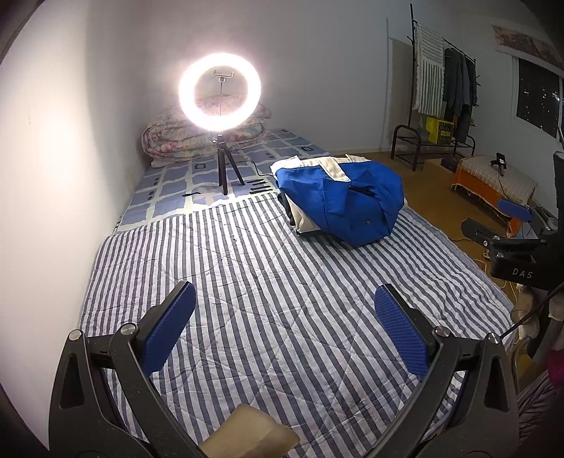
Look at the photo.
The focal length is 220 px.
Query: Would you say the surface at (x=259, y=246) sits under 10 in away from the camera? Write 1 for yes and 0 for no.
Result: 0
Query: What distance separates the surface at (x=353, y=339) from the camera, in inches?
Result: Roughly 11.9 in from the viewpoint.
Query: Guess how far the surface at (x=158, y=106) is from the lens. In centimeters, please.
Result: Its depth is about 113.5 cm.
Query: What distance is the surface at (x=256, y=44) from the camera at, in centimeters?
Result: 116.0 cm or so.
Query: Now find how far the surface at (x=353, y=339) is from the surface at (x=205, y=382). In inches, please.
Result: Best guess: 9.5 in.
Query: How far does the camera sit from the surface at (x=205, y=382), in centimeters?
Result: Somewhere near 25.0 cm.
